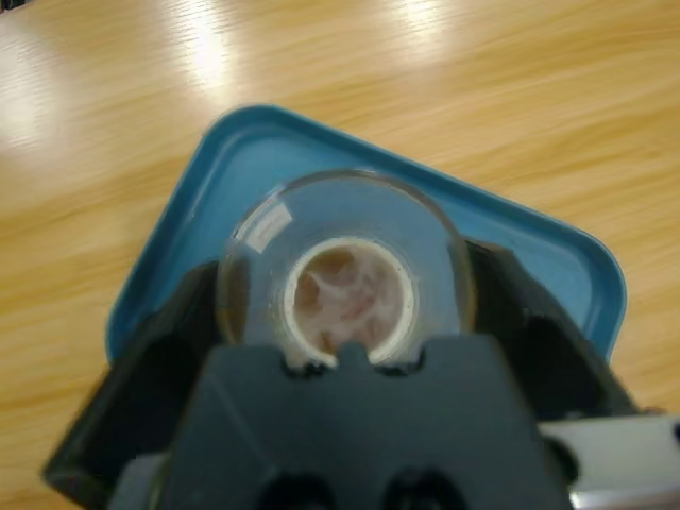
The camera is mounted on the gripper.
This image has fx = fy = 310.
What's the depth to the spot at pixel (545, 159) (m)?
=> 0.177 metres
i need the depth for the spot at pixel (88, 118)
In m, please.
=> 0.193 metres
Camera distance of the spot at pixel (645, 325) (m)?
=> 0.164 metres
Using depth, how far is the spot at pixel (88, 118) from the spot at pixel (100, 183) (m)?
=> 0.045 metres
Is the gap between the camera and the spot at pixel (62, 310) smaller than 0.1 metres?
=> no
